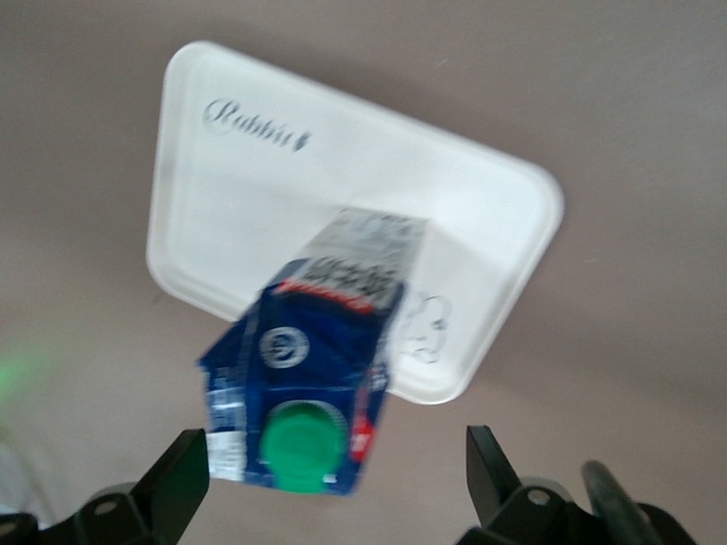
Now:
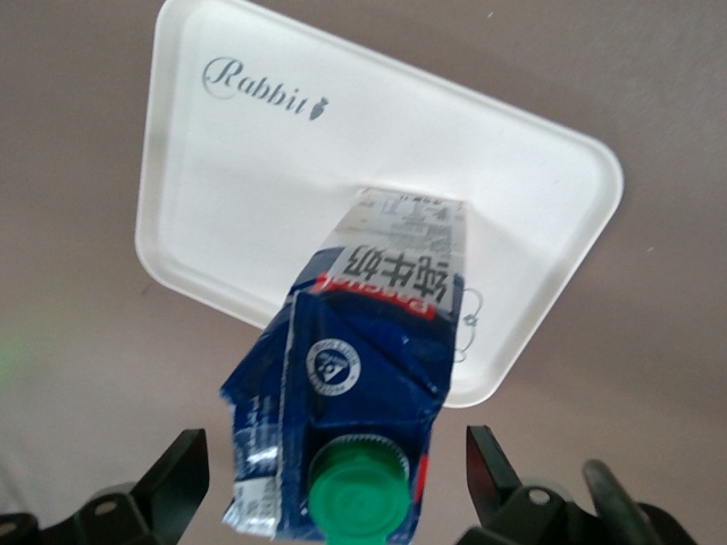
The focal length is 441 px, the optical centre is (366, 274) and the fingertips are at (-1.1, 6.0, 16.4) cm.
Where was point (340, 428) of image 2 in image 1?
[288, 393]
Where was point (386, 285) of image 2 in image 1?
[334, 287]
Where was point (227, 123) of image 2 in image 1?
[225, 154]
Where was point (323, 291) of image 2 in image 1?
[282, 291]
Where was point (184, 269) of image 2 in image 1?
[190, 280]
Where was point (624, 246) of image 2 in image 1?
[568, 259]
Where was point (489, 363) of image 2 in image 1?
[457, 364]
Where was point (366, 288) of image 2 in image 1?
[315, 290]
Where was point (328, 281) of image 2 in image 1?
[287, 284]
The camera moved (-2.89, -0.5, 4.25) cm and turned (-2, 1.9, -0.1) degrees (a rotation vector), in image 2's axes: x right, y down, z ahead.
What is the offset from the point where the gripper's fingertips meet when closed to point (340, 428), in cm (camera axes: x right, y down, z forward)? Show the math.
Same point in image 1: (288, 393)
Lens distortion: small
Without the rotation = (288, 393) rotated by (2, -1.9, 0.1) degrees = (273, 377)
Shift in x = 273 - 340 = -67 px
Pixels from centre = 273 - 366 = -93 px
Depth = (focal length * move right - pixels from centre * move ahead) / shift = (441 * (-2.89) - (-93) * 4.25) / (-67) = (-1274.49 - (-395.25)) / (-67) = -879.24 / (-67) = 13.1 cm
Right of the camera = (x - centre x) * depth / focal length = (340 - 366) * 13.1 / 441 = -0.8 cm
Down from the camera = (y - centre y) * depth / focal length = (428 - 274) * 13.1 / 441 = 4.6 cm
Offset = (right, down, depth) - fingertips = (-0.8, 4.6, 13.1) - (-1.1, 6.0, 16.4) = (0.3, -1.4, -3.3) cm
If I closed now, would that point be between the fingertips? maybe
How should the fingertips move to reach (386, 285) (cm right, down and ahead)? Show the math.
Same point in image 1: (334, 287)
Lens distortion: small
Without the rotation = (334, 287) rotated by (2, -1.9, 0.1) degrees = (319, 272)
Shift in x = 319 - 386 = -67 px
Pixels from centre = 319 - 366 = -47 px
Depth = (focal length * move right - pixels from centre * move ahead) / shift = (441 * (-2.89) - (-47) * 4.25) / (-67) = (-1274.49 - (-199.75)) / (-67) = -1074.74 / (-67) = 16.0 cm
Right of the camera = (x - centre x) * depth / focal length = (386 - 366) * 16.0 / 441 = 0.7 cm
Down from the camera = (y - centre y) * depth / focal length = (285 - 274) * 16.0 / 441 = 0.4 cm
Offset = (right, down, depth) - fingertips = (0.7, 0.4, 16.0) - (-1.1, 6.0, 16.4) = (1.8, -5.6, -0.4) cm
If I closed now, would that point be between the fingertips? no
